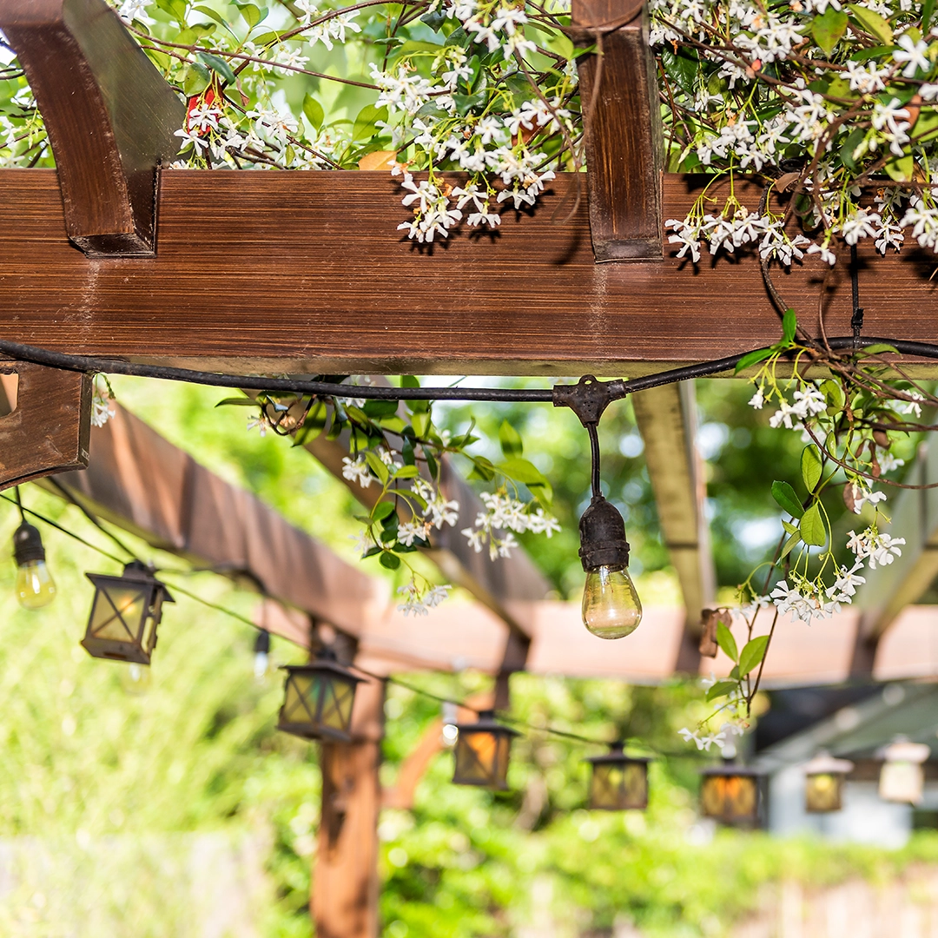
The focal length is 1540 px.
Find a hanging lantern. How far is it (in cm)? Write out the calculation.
Location: (126, 614)
Opposite edges: (112, 658), (141, 563)
Size in the image = sqrt((141 - 112)**2 + (658 - 563)**2) = 99 px
True size ~ 11.6 cm
Distance from the camera = focal length * true size / size in the image = 1540 * 11.6 / 99 = 180.4 cm
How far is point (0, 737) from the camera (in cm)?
272.5
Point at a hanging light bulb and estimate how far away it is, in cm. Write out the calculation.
Location: (606, 572)
Opposite edges: (595, 493), (616, 637)
Size in the image = sqrt((616 - 595)**2 + (637 - 493)**2) = 146 px
True size ~ 11.8 cm
Distance from the camera = focal length * true size / size in the image = 1540 * 11.8 / 146 = 124.5 cm
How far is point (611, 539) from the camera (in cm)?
124.9
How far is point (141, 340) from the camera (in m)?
1.283
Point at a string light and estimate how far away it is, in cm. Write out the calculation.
Location: (31, 564)
Opposite edges: (16, 485), (38, 608)
Size in the image = sqrt((38 - 16)**2 + (608 - 485)**2) = 125 px
True size ~ 14.1 cm
Distance from the camera = focal length * true size / size in the image = 1540 * 14.1 / 125 = 173.7 cm
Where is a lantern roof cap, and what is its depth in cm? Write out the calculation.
Location: (132, 576)
Opposite edges: (85, 573), (165, 584)
Size in the image = sqrt((165 - 85)**2 + (584 - 573)**2) = 81 px
True size ~ 9.5 cm
Distance from the camera = focal length * true size / size in the image = 1540 * 9.5 / 81 = 180.6 cm
